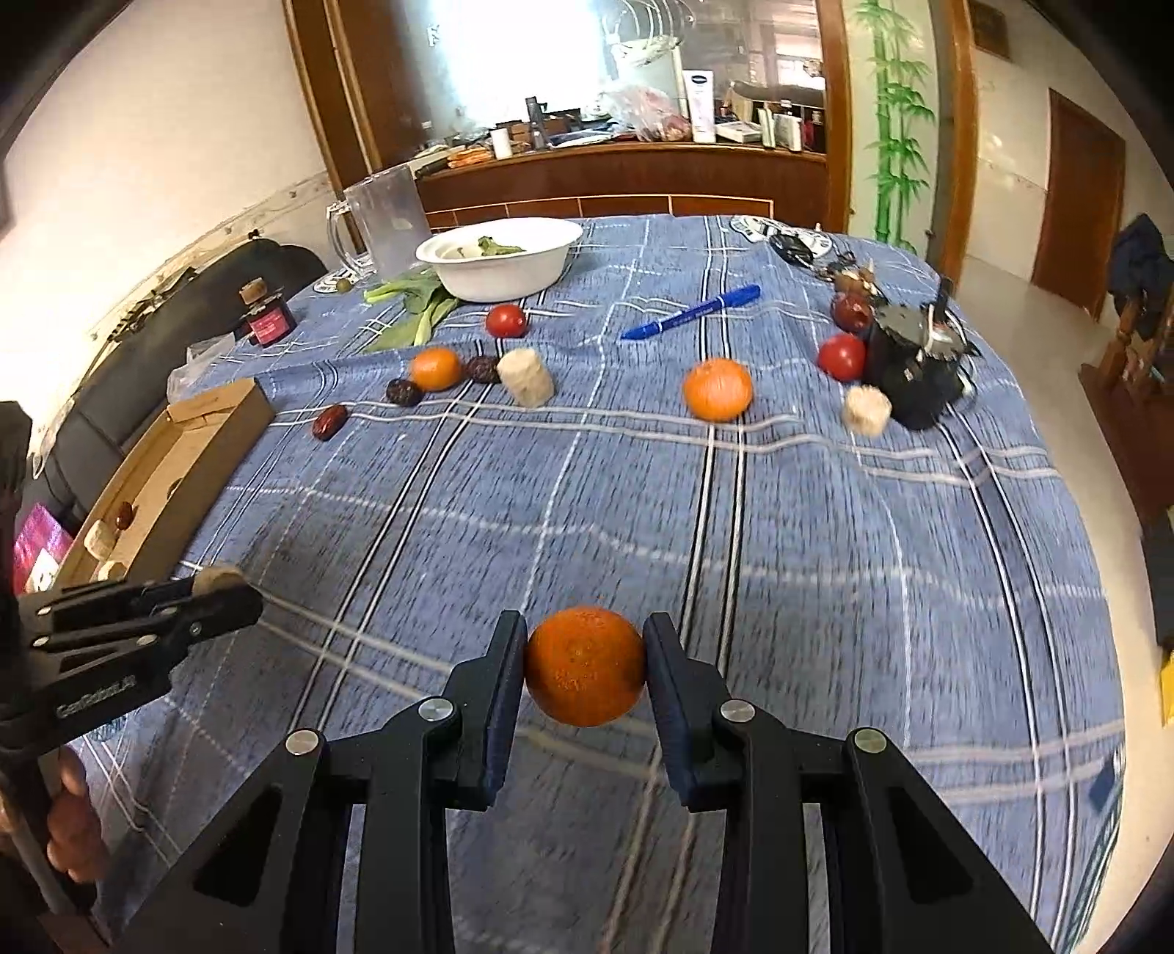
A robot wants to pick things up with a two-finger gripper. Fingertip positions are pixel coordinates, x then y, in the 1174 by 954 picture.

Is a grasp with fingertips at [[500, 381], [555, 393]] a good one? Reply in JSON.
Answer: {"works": true}

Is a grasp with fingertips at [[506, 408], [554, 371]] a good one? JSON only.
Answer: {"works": true}

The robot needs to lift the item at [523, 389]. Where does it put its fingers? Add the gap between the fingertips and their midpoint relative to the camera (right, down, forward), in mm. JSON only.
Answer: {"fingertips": [[488, 398], [568, 376]], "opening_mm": 50, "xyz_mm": [-31, -71, 262]}

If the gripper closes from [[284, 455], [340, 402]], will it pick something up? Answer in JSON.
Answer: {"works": false, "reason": "misses"}

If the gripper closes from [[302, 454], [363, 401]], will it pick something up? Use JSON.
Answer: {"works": true}

